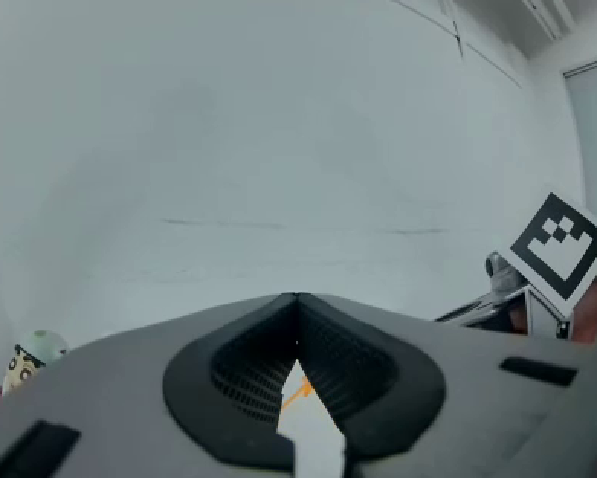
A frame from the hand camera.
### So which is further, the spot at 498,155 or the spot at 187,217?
spot at 498,155

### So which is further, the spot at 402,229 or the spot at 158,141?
spot at 402,229

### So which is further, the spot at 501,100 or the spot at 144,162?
spot at 501,100

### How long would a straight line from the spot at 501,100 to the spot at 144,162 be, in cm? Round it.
187

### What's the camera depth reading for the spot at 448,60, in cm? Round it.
80

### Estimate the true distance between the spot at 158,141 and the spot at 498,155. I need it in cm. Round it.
157

